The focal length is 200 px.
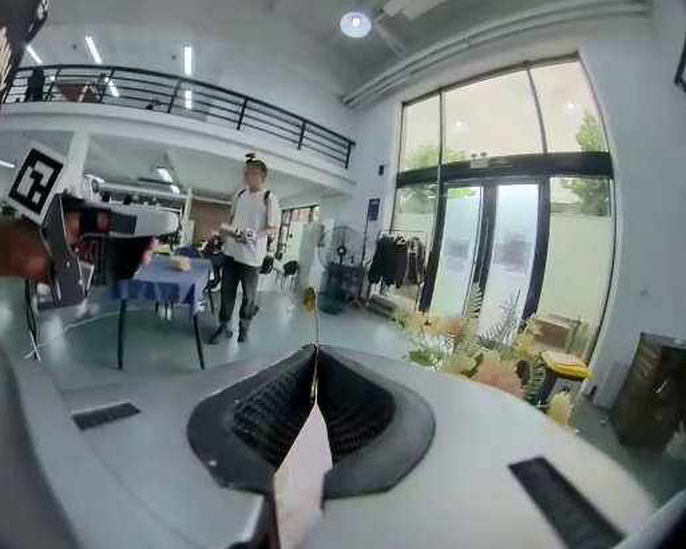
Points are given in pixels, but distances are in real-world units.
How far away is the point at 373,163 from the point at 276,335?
12.188 feet

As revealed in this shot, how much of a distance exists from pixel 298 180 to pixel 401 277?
8.850ft

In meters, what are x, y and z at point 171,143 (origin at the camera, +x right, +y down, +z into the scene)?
(-2.509, -1.889, 1.965)

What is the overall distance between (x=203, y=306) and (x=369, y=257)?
297.7cm

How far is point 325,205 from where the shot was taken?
16.552ft

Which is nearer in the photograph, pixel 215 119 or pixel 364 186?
pixel 215 119

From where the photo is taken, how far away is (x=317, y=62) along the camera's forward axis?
299.2 cm

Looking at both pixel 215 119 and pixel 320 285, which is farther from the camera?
pixel 320 285

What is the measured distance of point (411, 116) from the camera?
340.7cm

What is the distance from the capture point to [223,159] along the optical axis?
104.90 inches

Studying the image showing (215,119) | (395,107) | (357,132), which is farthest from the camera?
(357,132)

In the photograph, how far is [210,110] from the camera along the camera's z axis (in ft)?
7.83

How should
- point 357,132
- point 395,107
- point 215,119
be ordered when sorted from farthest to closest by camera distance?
point 357,132 > point 395,107 > point 215,119

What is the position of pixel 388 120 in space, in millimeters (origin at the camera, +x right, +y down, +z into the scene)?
(1043, -3189, 3518)

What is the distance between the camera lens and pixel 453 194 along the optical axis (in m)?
2.91

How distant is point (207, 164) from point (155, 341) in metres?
3.26

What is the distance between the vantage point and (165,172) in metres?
3.10

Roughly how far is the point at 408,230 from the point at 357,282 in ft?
4.41

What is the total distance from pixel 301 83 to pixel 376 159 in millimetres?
2416

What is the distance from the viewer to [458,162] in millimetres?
2753

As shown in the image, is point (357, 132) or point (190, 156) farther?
point (357, 132)

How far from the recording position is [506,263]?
2366 mm

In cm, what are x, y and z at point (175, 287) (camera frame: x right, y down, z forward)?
(-110.2, 12.0, 108.8)
